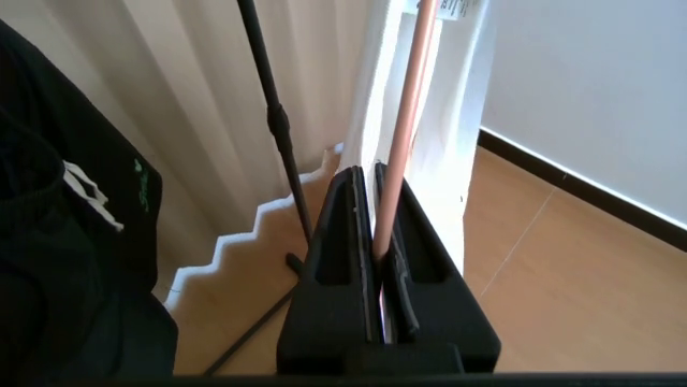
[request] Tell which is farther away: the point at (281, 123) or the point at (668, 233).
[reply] The point at (668, 233)
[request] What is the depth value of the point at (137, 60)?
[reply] 75.8 cm
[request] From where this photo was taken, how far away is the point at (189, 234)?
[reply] 118.6 cm
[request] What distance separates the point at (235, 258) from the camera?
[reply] 135.3 cm
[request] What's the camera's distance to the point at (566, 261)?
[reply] 124.0 cm
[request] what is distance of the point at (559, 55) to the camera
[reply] 112.0 cm
